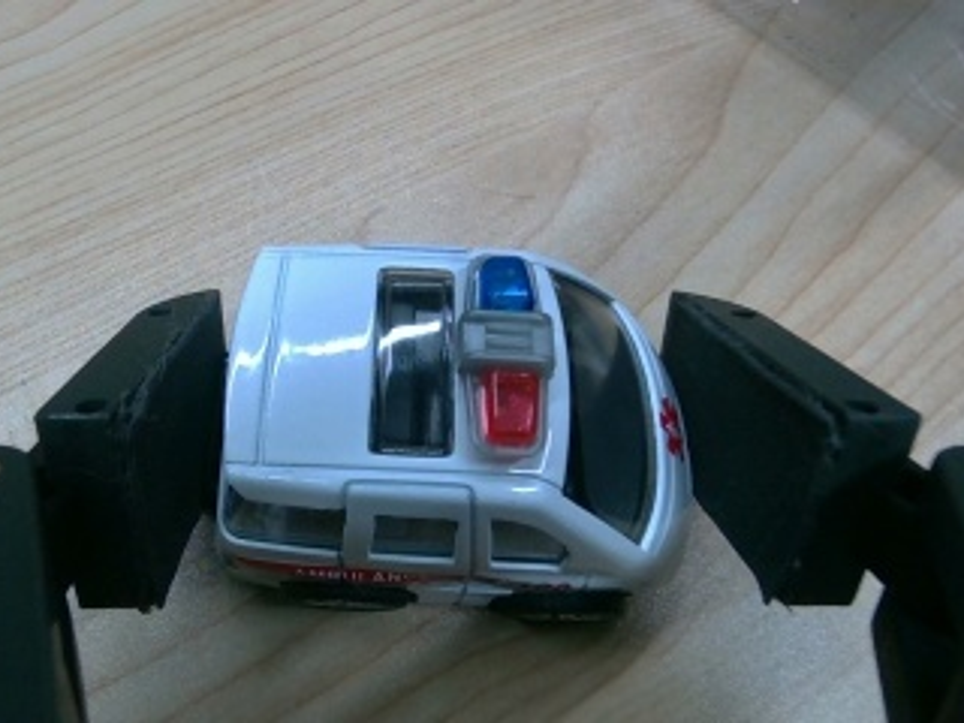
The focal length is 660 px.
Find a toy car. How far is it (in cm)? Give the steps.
Pixel: (453, 450)
Endpoints: (228, 418), (685, 443)
Apparent size = sqrt((685 - 228)^2 + (443 - 418)^2) = 458 px
Real size: about 5.8 cm
Depth = focal length * real size / apparent size = 660 * 5.8 / 458 = 8.4 cm
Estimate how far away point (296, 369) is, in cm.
8.2
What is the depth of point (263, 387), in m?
0.08
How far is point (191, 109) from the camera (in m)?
0.13
